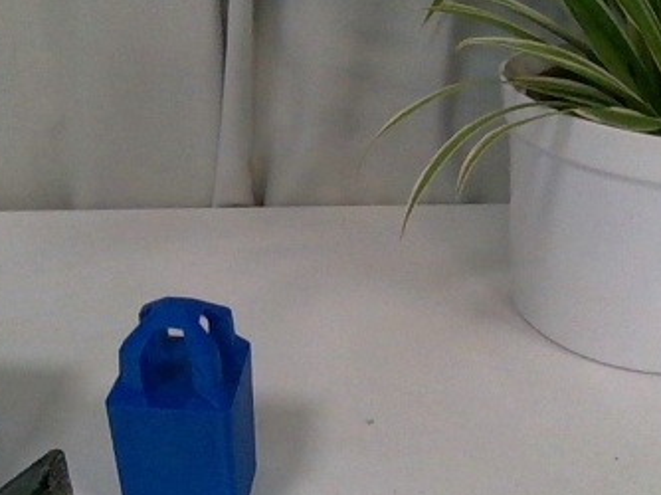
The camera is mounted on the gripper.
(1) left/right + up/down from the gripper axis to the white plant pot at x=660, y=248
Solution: right: 15.2 cm / down: 9.8 cm
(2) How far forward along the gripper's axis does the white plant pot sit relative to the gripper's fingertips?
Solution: 25.7 cm
